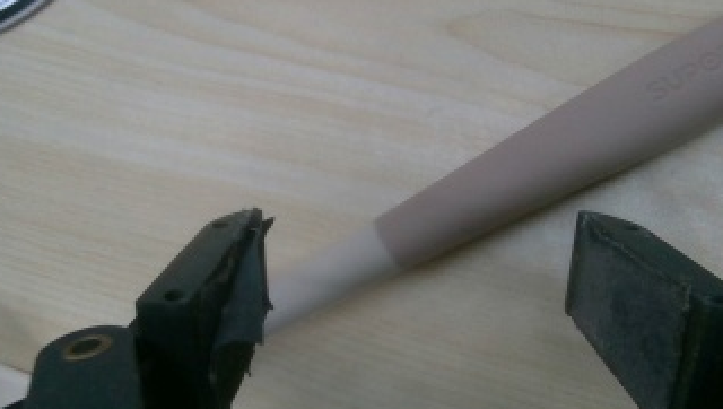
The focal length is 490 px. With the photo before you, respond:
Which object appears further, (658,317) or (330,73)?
(330,73)

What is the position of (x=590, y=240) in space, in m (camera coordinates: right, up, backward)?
(0.042, -0.007, -0.088)

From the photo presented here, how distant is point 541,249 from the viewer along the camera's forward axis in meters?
0.133

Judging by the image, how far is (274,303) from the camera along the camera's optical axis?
0.448 feet

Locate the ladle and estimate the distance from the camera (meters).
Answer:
(572,141), 0.124 meters

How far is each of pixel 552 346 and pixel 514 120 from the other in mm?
64

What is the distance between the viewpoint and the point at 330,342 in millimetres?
140

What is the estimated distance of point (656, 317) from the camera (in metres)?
0.072

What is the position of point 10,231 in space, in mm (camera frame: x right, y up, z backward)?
(-121, -9, -170)

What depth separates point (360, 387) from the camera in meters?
0.136

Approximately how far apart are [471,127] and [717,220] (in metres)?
0.069

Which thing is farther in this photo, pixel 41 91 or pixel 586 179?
pixel 41 91

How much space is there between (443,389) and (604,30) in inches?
4.42

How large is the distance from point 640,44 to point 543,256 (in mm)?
67

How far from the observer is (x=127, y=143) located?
0.167 metres

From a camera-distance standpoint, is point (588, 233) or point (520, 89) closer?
point (588, 233)

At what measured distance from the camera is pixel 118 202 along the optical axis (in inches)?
6.42

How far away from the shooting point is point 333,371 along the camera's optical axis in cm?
13.8
